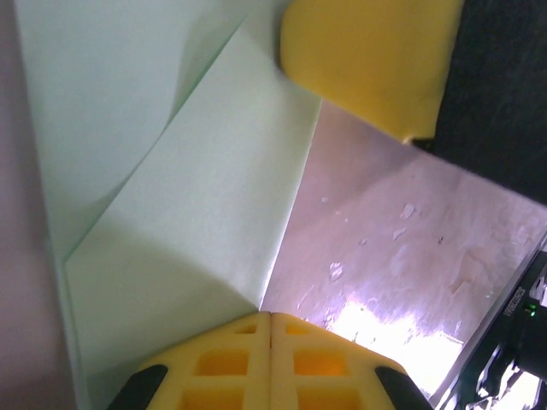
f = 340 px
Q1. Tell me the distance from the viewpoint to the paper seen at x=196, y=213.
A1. 2.9 in

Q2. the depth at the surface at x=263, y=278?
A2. 3.6 in

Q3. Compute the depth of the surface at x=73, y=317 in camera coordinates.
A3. 2.4 in

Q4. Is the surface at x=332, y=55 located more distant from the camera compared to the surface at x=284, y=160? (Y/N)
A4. N

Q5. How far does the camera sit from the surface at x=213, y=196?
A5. 3.0 in

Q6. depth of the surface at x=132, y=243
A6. 2.6 in

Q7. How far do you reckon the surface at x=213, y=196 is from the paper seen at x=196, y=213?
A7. 0.2 in

